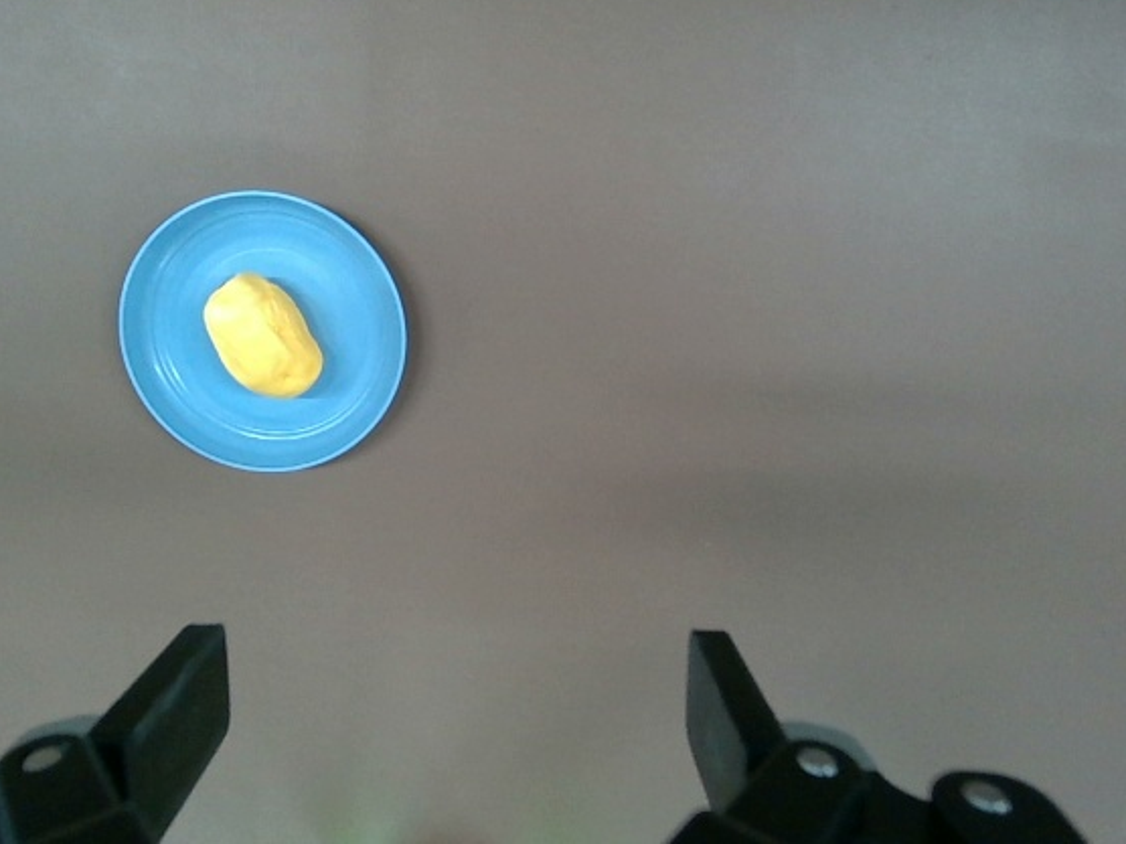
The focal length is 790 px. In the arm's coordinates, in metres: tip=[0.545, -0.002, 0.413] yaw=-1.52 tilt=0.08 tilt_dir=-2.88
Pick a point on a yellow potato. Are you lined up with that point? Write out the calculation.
Yellow potato: at (258, 328)
Where the gripper would land: (487, 336)
Offset right in the image: about -0.149 m
Offset up in the image: about 0.016 m
Image right, in the arm's axes = (cos(yaw), sin(yaw)) = (cos(-1.52), sin(-1.52)) = (0.051, -0.999)
Image up, in the arm's axes = (-sin(yaw), cos(yaw)) = (0.999, 0.051)
Move = offset right * image right + offset up * image up = -0.149 * (0.051, -0.999) + 0.016 * (0.999, 0.051) = (0.008, 0.150) m
Target = tip + move = (0.545, -0.002) + (0.008, 0.150) = (0.553, 0.148) m
Distance to move = sqrt(0.008^2 + 0.150^2) = 0.150 m
Lined up (within 0.02 m)? 0.150 >= 0.02, so no
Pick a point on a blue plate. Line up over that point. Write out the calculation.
Blue plate: at (276, 235)
Where the gripper would land: (487, 336)
Offset right in the image: about -0.145 m
Offset up in the image: about 0.074 m
Image right, in the arm's axes = (cos(yaw), sin(yaw)) = (cos(-1.52), sin(-1.52)) = (0.051, -0.999)
Image up, in the arm's axes = (-sin(yaw), cos(yaw)) = (0.999, 0.051)
Move = offset right * image right + offset up * image up = -0.145 * (0.051, -0.999) + 0.074 * (0.999, 0.051) = (0.067, 0.149) m
Target = tip + move = (0.545, -0.002) + (0.067, 0.149) = (0.612, 0.147) m
Distance to move = sqrt(0.067^2 + 0.149^2) = 0.163 m
Lined up before moving (within 0.02 m)? 0.163 >= 0.02, so no
